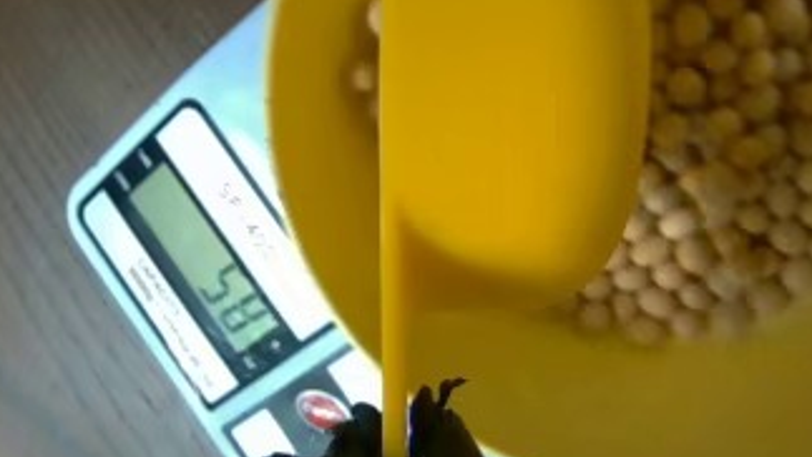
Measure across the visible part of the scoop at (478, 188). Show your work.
Actual size: about 2.9 cm
Opposite edges: (380, 188), (634, 188)
Size in pixels = 634 - 380 = 254 px
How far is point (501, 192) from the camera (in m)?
0.086
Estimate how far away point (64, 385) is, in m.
0.255
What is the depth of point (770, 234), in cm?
14.5
